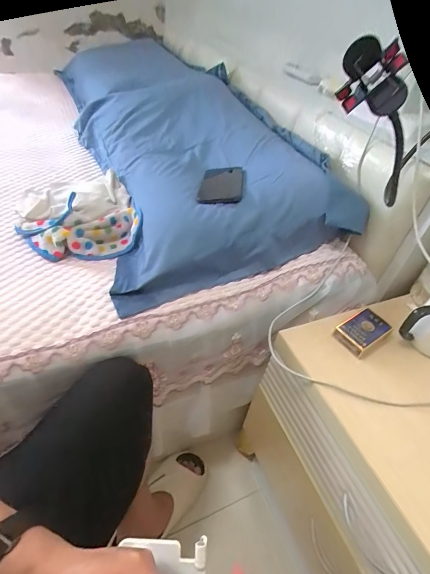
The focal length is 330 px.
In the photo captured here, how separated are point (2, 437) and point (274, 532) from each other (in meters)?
0.605

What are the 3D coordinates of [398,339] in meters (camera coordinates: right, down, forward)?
(0.301, 0.086, 0.536)

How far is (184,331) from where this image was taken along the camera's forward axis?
524 millimetres

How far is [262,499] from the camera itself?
763mm

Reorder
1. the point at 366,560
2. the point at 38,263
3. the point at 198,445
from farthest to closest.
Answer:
the point at 198,445 > the point at 38,263 > the point at 366,560

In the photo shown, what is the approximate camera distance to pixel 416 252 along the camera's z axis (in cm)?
58.9

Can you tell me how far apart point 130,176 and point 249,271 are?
13.08 inches

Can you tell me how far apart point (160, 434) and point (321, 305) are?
1.276 feet

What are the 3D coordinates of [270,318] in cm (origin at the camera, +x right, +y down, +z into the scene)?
(9.6, 5.5, 56.7)

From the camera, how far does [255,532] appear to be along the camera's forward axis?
2.413 ft

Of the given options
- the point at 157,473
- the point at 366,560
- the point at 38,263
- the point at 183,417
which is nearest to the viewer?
the point at 366,560

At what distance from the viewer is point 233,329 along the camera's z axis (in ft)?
1.819

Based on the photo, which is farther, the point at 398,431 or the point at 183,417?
the point at 183,417

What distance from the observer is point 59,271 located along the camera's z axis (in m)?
0.552

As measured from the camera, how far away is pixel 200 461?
0.791 meters

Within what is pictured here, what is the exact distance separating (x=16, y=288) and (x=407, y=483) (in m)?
0.631

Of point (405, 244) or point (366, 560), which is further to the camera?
point (405, 244)

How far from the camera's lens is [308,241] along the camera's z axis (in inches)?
22.71

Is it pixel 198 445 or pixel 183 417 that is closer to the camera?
pixel 183 417

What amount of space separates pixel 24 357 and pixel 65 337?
5.6cm

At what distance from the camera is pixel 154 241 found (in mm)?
554

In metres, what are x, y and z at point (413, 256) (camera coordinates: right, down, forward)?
(0.359, -0.055, 0.592)

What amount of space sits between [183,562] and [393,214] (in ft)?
1.887
